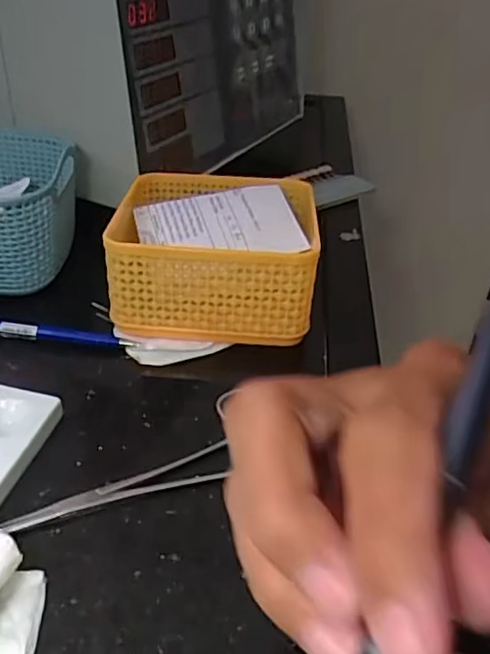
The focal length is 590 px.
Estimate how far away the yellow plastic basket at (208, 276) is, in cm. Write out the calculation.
Endpoints: (102, 246), (321, 246)
Real size ~ 15.0 cm
Size in pixels = 321 - 102 = 219 px
Distance = focal length * real size / size in pixels = 590 * 15.0 / 219 = 40.4 cm
